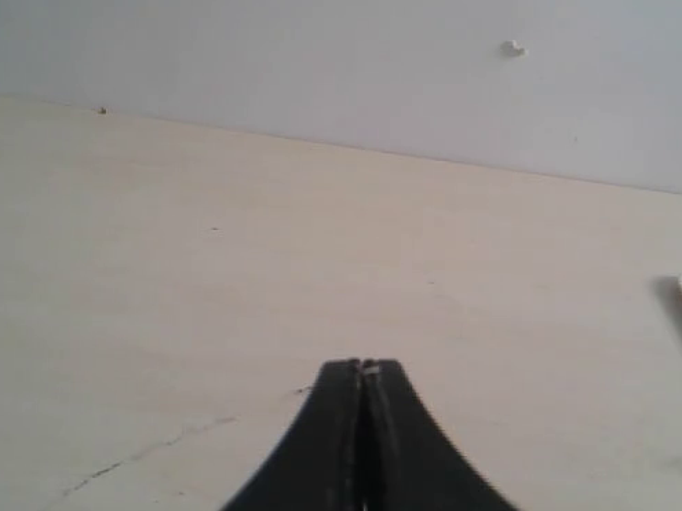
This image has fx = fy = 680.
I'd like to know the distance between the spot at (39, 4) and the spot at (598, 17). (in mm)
about 499 mm

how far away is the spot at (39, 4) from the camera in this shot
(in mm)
about 611 mm

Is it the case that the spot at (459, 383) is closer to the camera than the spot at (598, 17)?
yes

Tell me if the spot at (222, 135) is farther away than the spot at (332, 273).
yes

